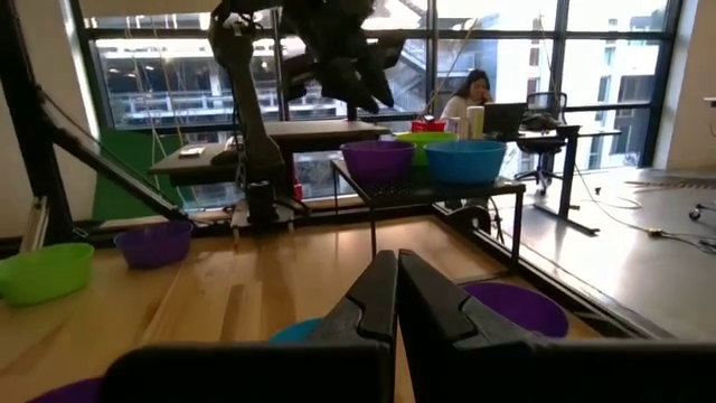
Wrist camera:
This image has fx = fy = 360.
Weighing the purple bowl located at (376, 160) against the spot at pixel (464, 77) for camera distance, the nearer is the purple bowl located at (376, 160).
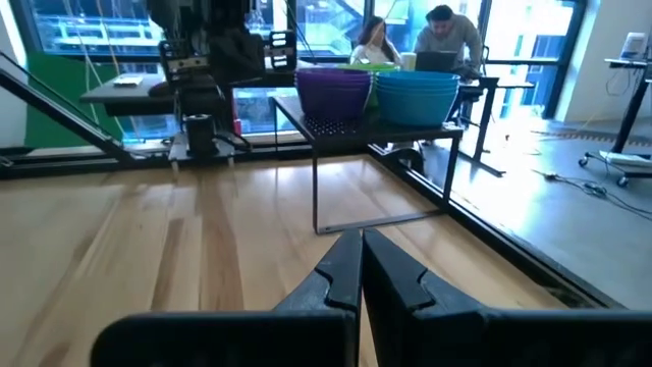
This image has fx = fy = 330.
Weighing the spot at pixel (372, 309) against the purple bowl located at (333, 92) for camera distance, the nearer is the spot at pixel (372, 309).
